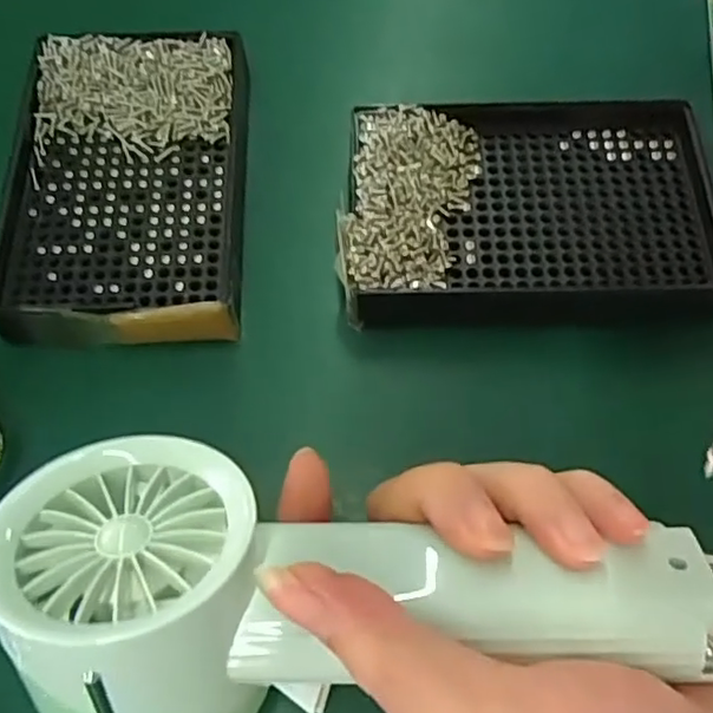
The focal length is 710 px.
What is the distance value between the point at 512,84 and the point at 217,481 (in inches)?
26.05

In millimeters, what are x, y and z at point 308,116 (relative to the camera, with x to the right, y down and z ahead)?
(-48, -242, 725)

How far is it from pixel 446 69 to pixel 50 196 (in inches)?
21.08

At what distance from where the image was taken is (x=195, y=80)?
30.3 centimetres

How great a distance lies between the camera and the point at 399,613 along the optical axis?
15.4 centimetres

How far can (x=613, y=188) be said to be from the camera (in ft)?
0.941

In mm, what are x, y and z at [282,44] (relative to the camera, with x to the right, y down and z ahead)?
(-68, -289, 667)

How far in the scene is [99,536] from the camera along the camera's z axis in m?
0.170

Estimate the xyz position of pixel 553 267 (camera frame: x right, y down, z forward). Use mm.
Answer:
(74, -34, 270)

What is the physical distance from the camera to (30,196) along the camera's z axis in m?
0.285

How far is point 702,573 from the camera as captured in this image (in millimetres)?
176

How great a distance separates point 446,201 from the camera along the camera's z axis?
0.282 m

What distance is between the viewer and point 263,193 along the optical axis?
2.481 ft

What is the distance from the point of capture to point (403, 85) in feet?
2.385

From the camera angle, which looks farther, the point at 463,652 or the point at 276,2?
the point at 276,2

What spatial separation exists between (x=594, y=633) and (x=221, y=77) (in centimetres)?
25.7

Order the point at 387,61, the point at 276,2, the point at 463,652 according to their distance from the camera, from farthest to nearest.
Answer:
1. the point at 387,61
2. the point at 276,2
3. the point at 463,652

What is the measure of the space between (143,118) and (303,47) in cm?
42.5

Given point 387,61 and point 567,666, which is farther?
point 387,61

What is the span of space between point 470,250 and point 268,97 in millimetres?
493

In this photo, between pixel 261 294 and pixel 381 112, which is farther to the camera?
pixel 261 294

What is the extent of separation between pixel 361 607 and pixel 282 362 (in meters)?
0.658

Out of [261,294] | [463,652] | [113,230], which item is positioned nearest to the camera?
[463,652]
